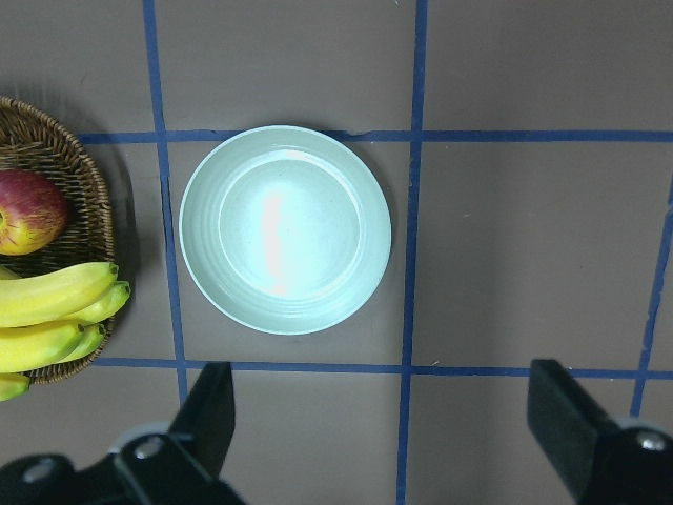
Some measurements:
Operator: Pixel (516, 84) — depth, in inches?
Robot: Somewhere near 17.1 inches.
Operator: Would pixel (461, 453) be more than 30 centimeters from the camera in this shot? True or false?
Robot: True
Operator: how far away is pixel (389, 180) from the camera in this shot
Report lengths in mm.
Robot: Depth: 460 millimeters.
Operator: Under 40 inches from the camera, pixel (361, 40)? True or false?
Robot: True
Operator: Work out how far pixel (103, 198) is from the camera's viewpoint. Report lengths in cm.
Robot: I'd estimate 44.5 centimeters.
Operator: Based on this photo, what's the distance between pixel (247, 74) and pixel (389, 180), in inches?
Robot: They're about 6.3 inches apart.
